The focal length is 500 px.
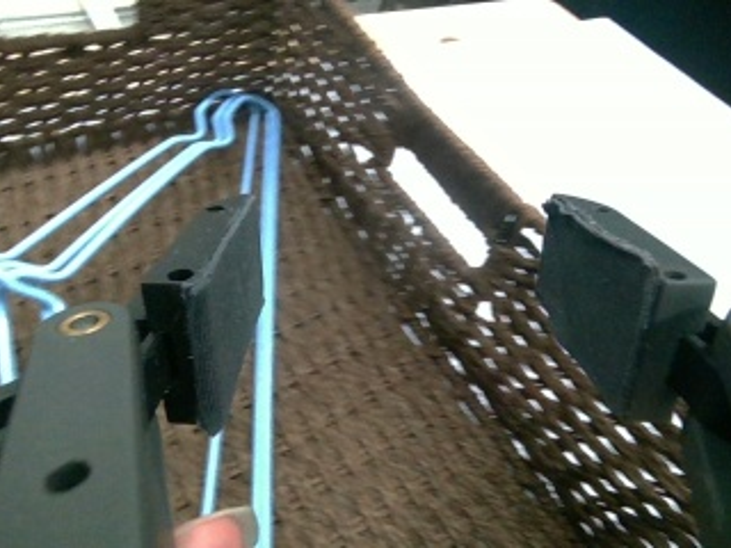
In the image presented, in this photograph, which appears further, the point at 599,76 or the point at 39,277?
the point at 599,76

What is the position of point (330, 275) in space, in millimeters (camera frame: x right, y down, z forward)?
(-21, 1, 298)

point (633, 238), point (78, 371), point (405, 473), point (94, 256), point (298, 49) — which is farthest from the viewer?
point (298, 49)

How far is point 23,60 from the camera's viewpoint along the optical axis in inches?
10.61

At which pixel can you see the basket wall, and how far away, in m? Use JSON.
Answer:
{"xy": [435, 229], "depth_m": 0.259}

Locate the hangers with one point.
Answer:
(263, 172)

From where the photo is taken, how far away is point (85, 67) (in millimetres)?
290

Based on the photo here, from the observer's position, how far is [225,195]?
0.317 m

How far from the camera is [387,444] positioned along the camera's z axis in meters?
0.244

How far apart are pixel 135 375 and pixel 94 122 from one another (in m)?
0.313

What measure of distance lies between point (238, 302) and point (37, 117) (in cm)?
28.0

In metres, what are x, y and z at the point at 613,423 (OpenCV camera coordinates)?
(0.099, 0.060, 0.196)

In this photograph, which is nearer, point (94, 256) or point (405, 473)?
point (405, 473)

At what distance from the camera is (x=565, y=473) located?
0.225 metres

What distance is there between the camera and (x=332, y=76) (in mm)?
290

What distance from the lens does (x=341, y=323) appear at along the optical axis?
0.920ft

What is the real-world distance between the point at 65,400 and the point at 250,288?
4.8cm

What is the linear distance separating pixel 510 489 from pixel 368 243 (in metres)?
0.158

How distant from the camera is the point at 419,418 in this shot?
256 mm
